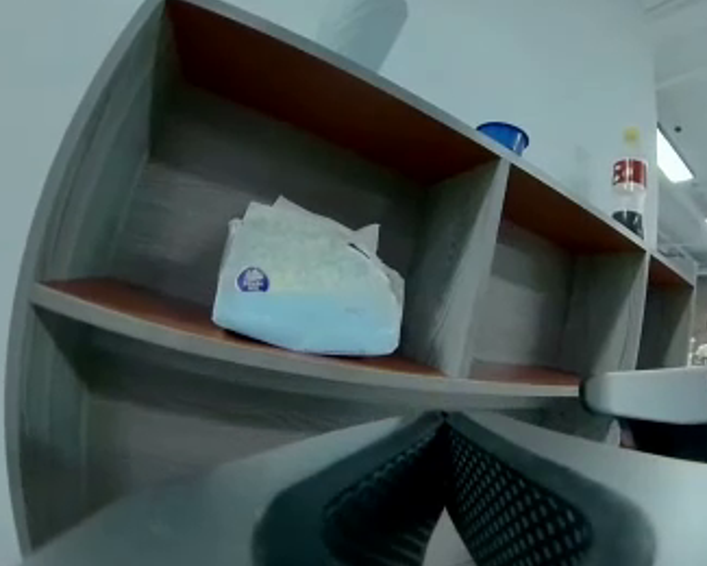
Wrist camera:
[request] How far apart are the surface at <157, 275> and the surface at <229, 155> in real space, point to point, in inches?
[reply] 5.2 inches
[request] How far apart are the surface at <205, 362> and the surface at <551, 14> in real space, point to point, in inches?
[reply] 32.8 inches
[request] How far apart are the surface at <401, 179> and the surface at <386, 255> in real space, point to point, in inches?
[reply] 3.7 inches
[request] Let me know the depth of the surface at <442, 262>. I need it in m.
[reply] 0.319 metres
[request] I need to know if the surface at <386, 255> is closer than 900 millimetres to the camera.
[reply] yes
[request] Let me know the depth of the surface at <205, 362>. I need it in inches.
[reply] 12.4 inches
